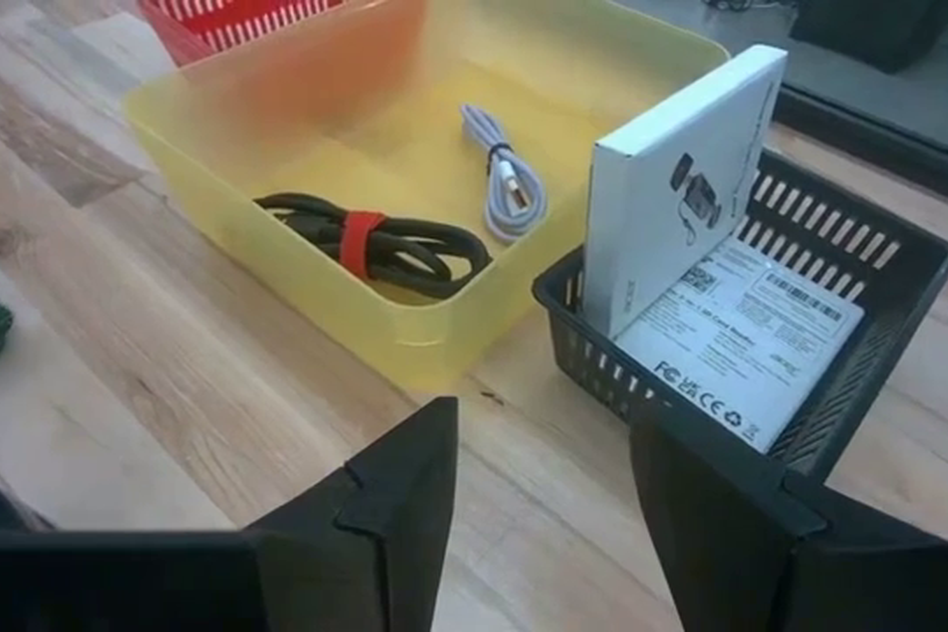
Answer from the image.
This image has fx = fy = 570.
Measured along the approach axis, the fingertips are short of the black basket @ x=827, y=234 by 17.1 cm.
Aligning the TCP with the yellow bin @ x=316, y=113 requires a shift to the left.
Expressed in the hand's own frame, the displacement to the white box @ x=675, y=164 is 5.4 cm to the right, 3.6 cm up and 11.4 cm forward.
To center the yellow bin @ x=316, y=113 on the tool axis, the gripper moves 11.5 cm to the left and 5.2 cm up.
